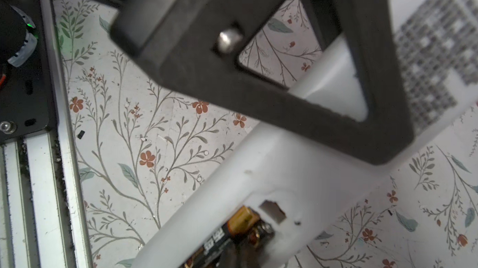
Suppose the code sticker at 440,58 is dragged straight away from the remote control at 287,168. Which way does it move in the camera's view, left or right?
right
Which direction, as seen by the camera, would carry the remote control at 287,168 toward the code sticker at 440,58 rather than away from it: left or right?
right
